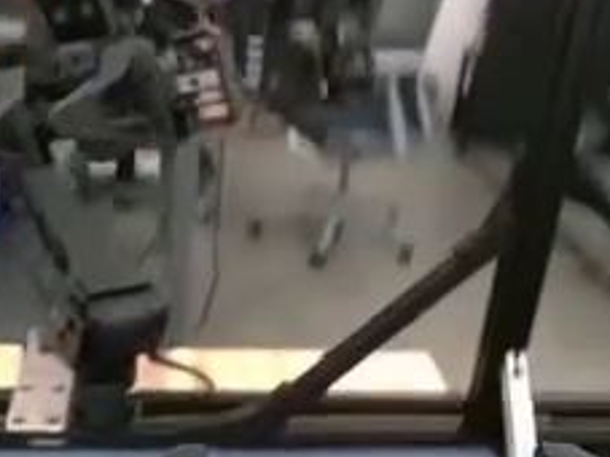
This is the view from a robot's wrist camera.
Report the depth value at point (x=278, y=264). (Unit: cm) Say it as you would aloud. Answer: three hundred five centimetres
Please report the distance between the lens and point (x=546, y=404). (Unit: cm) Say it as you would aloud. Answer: ninety-six centimetres
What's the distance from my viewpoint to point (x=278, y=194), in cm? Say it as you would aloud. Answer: three hundred sixty-nine centimetres
